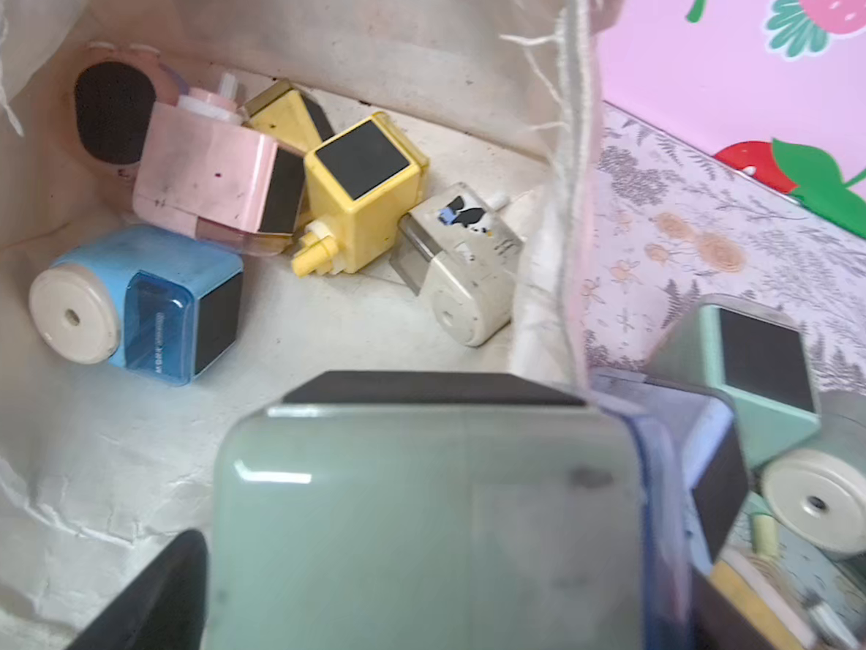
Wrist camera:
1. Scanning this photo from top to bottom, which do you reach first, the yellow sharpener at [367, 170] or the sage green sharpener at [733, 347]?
the yellow sharpener
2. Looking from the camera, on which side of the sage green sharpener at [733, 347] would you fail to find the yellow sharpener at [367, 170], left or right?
right
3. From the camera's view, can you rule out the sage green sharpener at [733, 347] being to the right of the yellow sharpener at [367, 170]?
no
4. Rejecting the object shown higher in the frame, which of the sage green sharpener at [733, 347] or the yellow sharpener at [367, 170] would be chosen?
the sage green sharpener
